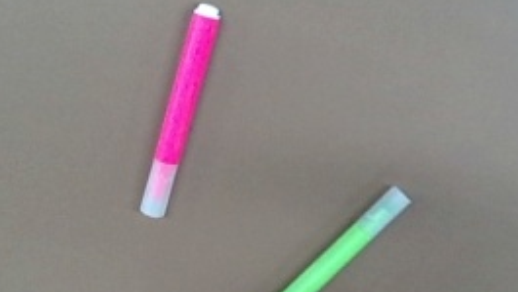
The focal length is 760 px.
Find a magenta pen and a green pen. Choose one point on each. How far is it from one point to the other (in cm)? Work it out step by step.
Magenta pen: pixel (206, 20), depth ≈ 44.1 cm
Green pen: pixel (393, 200), depth ≈ 48.9 cm
Difference across the image ≈ 15.7 cm
Depth difference = 48.9 − 44.1 = 4.8 cm
Total distance = √(difference across the image² + depth difference²) = √(15.7² + 4.8²) = 16.4 cm
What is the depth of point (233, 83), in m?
0.463
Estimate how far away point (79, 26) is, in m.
0.444
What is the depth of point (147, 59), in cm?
45.3
